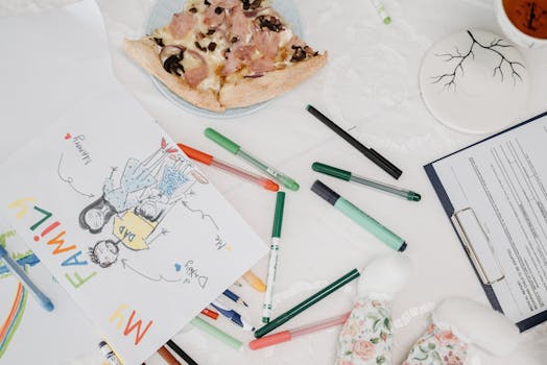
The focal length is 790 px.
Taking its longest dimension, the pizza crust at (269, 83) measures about 12.8 cm.
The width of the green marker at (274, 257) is 1.0 cm.
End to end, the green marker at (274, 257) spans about 15.4 cm.
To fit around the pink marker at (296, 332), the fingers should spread 0.9 cm.
